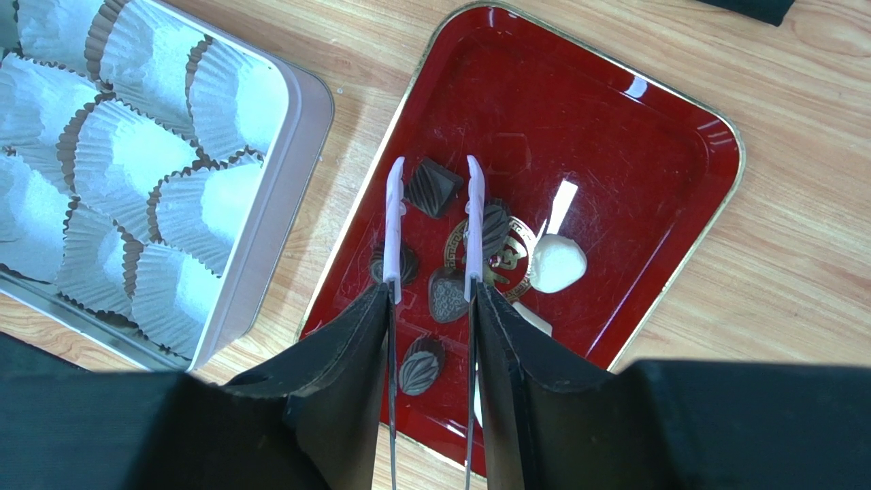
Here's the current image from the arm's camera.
How far must the jaws travel forward to reach the level of the dark chocolate at (x=433, y=186), in cm? 9.5 cm
how far do I still have to push forward to be even with the red tray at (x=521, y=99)
Give it in cm. 12.8 cm
Please say if the red tray is on the left or right of the tool. Right
